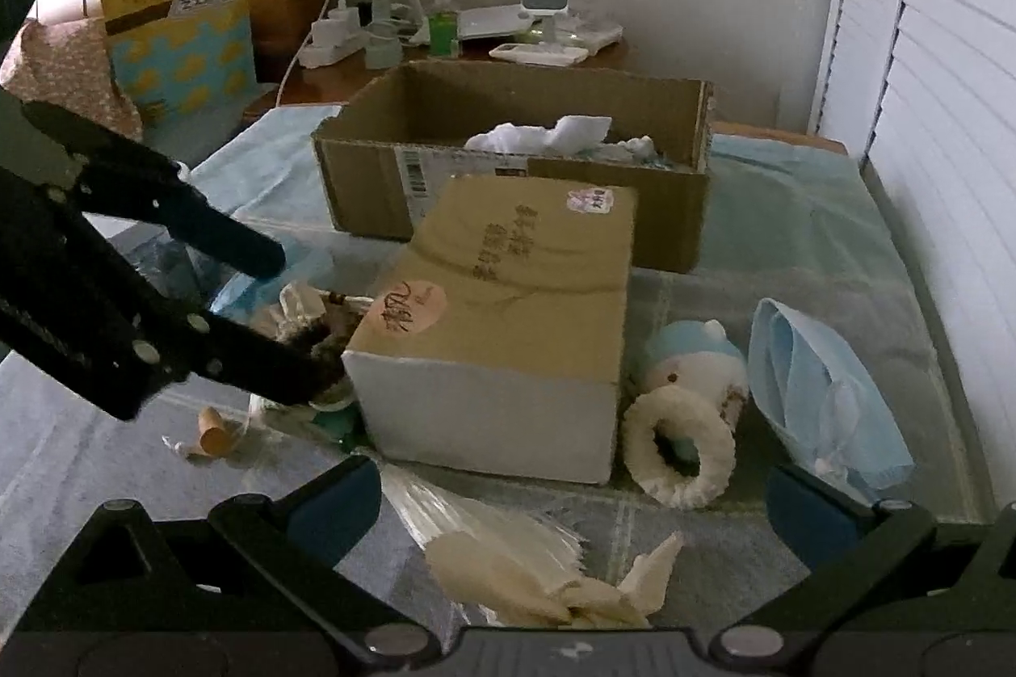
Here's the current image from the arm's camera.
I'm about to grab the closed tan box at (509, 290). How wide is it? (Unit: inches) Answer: ~3.6 inches
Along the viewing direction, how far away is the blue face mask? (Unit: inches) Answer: ~8.1 inches
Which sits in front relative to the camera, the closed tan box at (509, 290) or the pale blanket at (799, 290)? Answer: The closed tan box
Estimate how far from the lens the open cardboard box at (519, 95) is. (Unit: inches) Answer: ~16.1 inches
